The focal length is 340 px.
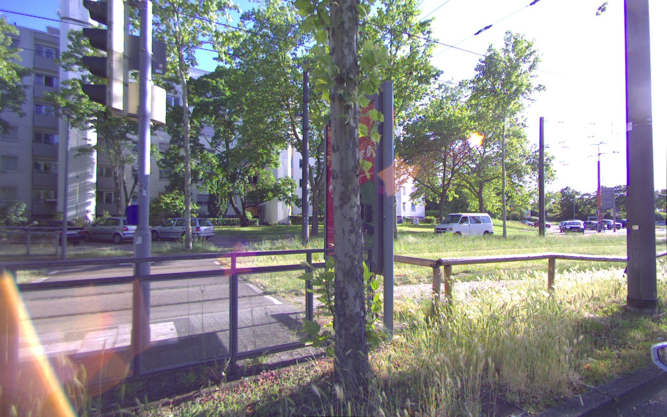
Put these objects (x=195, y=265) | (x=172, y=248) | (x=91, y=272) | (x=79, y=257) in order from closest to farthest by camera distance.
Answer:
(x=91, y=272), (x=195, y=265), (x=79, y=257), (x=172, y=248)

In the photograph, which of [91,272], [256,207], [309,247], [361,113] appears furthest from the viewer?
[256,207]

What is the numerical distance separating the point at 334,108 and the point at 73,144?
3838 centimetres

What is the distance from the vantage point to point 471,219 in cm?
2505

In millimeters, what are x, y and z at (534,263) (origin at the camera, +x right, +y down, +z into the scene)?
(5487, 1397, 9483)

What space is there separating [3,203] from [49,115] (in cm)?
897

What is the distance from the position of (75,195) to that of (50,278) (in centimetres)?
3018

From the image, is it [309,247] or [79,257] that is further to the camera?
[79,257]

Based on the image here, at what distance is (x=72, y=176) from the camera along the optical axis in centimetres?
3155

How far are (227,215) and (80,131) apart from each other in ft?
50.6

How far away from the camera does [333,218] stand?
2.40 meters

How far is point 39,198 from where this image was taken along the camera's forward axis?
34.0m

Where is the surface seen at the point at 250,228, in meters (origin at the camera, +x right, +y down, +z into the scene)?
(-7.36, 1.48, 29.44)

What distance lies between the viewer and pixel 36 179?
3325 cm

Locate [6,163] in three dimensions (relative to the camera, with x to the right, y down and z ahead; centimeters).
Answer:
(-3100, -427, 3213)

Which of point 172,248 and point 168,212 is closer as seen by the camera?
point 172,248

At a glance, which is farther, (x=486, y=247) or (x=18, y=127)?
(x=18, y=127)

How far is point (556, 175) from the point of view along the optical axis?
35188 millimetres

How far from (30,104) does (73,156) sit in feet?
24.6

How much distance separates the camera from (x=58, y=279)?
7.41 m

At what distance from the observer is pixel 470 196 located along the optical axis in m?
45.2

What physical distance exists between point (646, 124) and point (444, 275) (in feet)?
14.9

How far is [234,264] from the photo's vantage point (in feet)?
30.6
